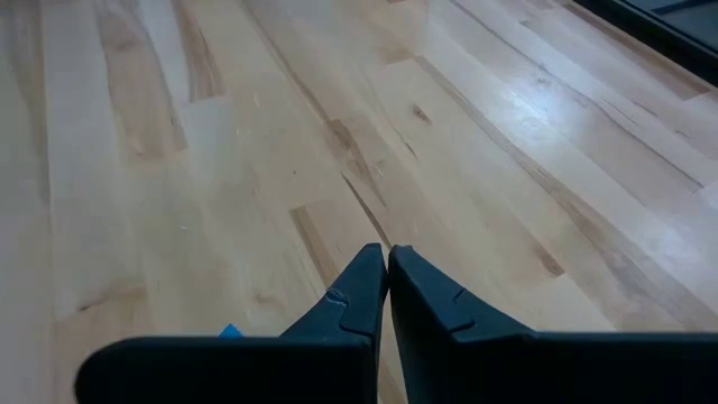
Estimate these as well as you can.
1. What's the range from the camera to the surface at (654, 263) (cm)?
22.8
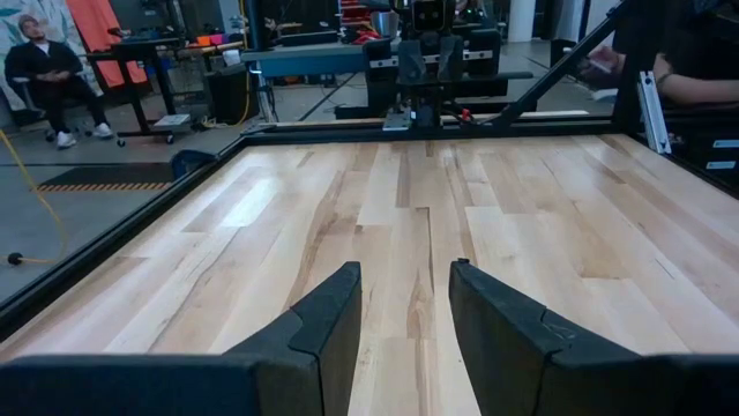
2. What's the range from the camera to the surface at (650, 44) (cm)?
62.3
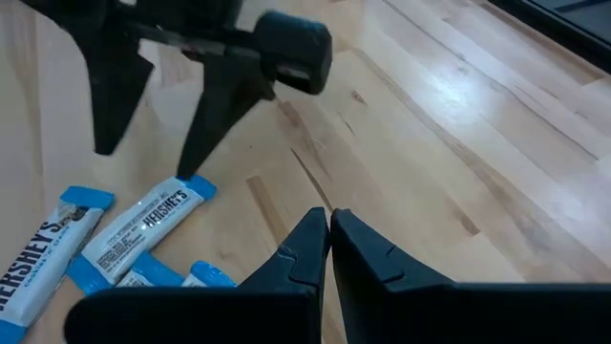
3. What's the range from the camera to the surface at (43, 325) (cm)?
17.3
